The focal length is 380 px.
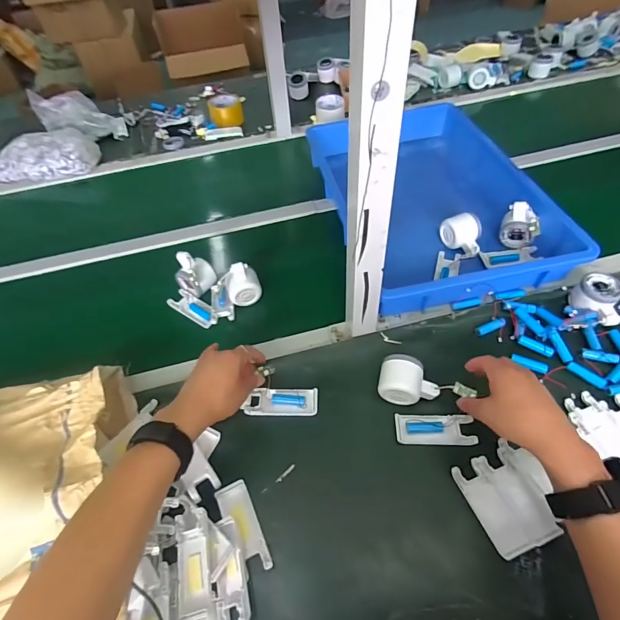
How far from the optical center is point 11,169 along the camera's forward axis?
3.480ft

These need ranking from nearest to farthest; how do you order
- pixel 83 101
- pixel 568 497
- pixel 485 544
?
1. pixel 568 497
2. pixel 485 544
3. pixel 83 101

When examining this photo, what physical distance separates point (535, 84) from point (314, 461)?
54.02 inches

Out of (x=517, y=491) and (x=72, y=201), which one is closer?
(x=517, y=491)

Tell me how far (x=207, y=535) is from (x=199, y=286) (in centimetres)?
40.4

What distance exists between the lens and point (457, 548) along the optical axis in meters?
0.441

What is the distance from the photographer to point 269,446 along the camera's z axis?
52.5cm

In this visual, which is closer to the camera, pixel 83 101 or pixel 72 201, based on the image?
pixel 83 101

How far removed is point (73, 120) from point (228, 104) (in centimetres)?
47.5

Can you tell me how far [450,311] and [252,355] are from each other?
345mm

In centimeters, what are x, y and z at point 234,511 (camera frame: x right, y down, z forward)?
(-9.4, 25.1, 47.3)

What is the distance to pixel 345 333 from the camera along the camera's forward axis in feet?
2.085

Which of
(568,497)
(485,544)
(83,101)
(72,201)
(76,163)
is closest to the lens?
(568,497)

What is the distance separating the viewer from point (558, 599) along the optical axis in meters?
0.411

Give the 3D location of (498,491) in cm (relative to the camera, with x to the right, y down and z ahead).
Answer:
(23.4, 22.6, 47.1)

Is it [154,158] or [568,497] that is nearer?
[568,497]

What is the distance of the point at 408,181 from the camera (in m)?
0.995

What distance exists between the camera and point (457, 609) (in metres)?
0.406

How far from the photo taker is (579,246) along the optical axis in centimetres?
63.9

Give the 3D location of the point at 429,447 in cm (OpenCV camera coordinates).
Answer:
(16.0, 18.4, 50.7)

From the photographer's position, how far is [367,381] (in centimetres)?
56.8

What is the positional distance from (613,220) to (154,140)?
164.8 cm

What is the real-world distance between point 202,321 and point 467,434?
46.2cm
